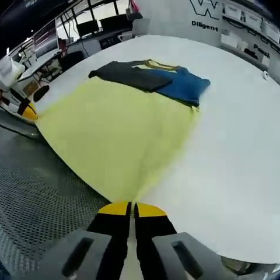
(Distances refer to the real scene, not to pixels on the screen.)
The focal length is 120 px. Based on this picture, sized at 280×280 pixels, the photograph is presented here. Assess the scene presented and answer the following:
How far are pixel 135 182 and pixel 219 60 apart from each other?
2.315 feet

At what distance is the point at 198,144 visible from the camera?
0.200 meters

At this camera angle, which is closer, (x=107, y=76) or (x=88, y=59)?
(x=107, y=76)

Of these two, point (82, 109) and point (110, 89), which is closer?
point (82, 109)

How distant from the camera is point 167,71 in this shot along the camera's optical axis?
33.8 centimetres

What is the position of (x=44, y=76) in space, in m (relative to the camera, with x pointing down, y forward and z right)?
(-2.137, 2.680, -3.035)

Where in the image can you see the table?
(263, 146)

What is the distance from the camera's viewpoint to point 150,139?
20.3cm

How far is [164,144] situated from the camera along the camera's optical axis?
0.195 m

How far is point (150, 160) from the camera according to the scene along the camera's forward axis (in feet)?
0.597

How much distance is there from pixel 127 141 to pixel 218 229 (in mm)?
209

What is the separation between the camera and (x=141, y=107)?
25.0cm

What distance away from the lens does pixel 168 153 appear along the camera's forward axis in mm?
187

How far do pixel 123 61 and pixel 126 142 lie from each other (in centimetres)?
41.0

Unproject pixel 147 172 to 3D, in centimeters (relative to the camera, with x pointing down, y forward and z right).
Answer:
(4.7, 17.2, 1.1)

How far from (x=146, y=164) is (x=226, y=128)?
0.190m

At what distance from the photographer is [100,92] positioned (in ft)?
0.988

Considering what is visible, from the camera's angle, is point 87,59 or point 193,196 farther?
point 87,59
